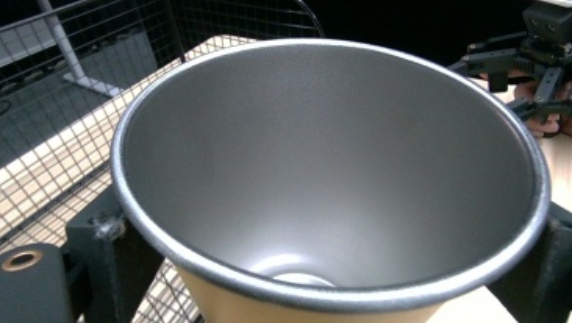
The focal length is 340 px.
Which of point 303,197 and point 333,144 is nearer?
point 333,144

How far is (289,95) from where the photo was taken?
97mm

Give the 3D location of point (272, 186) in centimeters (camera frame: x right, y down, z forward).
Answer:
(-0.5, 0.9, 12.0)

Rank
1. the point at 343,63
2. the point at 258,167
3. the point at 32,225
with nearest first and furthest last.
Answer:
the point at 343,63, the point at 258,167, the point at 32,225

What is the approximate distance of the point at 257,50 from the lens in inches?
3.51

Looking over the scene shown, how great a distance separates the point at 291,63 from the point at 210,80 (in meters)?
0.02

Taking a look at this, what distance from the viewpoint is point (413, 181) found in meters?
0.09

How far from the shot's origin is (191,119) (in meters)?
0.09

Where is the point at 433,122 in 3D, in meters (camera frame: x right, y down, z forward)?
(0.036, -0.010, 0.084)

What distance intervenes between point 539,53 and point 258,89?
0.33m

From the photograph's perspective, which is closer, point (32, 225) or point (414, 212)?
point (414, 212)

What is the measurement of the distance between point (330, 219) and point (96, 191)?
0.31 m

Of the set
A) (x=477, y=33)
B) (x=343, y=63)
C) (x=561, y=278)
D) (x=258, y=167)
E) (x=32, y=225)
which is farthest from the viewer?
(x=477, y=33)

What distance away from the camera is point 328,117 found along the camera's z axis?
100 millimetres

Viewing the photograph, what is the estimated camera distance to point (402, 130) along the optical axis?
9.1 cm

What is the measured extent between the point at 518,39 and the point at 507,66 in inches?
1.15

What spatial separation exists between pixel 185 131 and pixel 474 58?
1.189 feet

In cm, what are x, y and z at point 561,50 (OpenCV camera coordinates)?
(24.2, -9.8, 29.8)

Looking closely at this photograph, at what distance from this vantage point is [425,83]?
8.2cm

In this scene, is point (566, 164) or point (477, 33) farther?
point (477, 33)

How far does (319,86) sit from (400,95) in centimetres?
2.2

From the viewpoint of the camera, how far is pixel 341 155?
0.353 ft

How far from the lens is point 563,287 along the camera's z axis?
2.63 inches
